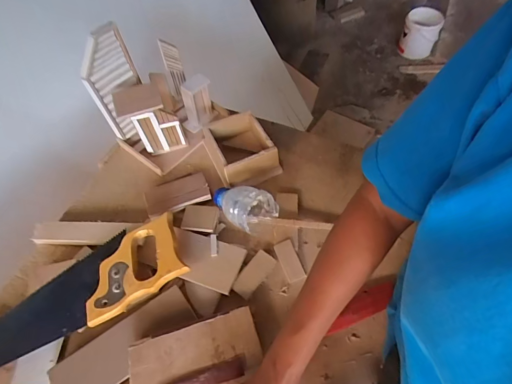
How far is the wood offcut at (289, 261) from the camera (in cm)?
48.4
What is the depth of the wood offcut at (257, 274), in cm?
47.4
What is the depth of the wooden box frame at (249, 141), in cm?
56.2
